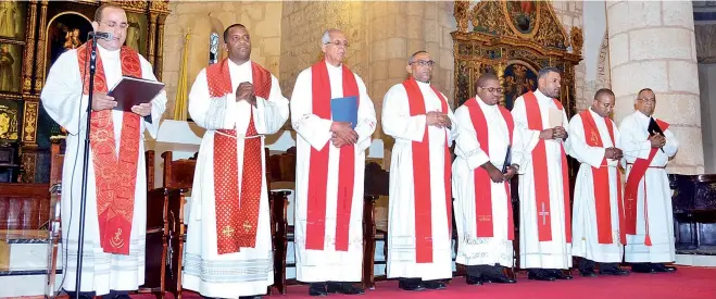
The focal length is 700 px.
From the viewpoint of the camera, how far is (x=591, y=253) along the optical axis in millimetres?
6070

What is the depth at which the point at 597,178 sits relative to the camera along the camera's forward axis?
20.4ft

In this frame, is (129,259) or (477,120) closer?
(129,259)

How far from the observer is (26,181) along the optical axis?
32.1 feet

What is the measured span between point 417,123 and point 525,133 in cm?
132

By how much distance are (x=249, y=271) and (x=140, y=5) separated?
8435 millimetres

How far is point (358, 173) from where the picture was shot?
4.87m

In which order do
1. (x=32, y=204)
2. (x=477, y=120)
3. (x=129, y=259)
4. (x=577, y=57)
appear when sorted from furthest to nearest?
(x=577, y=57), (x=32, y=204), (x=477, y=120), (x=129, y=259)

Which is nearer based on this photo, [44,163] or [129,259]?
[129,259]

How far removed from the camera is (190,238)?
427 cm

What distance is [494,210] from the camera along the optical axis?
5.45 metres

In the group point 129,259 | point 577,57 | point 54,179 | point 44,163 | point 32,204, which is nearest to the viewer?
point 129,259

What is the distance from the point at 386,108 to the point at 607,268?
2.62 meters

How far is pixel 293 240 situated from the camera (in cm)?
496

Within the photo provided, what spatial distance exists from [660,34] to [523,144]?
2.95 metres

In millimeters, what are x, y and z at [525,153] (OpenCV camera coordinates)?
(1414, 37, 5879)

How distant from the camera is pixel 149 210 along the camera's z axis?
461 cm

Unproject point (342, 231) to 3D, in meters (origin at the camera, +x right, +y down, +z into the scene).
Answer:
(-0.10, 0.55, 4.71)

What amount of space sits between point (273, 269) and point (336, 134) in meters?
1.00

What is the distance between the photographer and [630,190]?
257 inches

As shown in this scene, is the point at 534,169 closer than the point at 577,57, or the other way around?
the point at 534,169

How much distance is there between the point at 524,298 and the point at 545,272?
157 cm

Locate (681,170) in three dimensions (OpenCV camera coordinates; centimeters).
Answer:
(354, 23, 760)
